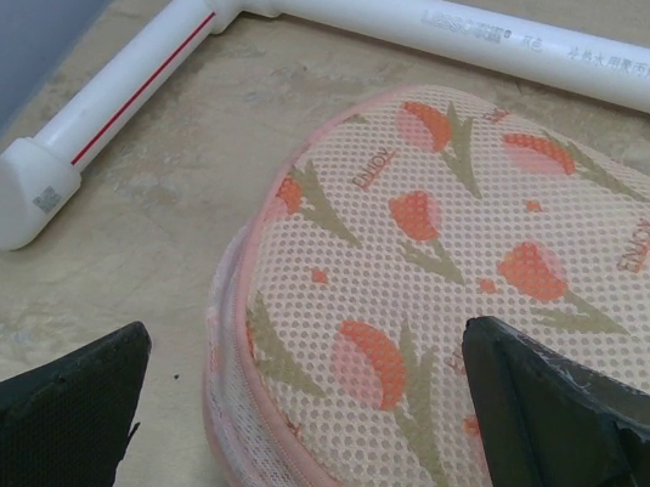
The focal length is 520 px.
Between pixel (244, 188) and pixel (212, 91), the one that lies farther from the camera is pixel (212, 91).
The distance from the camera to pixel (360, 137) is 20.6 cm.
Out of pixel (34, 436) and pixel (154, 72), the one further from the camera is pixel (154, 72).
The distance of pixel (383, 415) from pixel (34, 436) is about 8.4 cm.
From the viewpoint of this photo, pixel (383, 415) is 14.2 cm away.
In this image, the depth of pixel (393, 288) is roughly 16.8 cm.
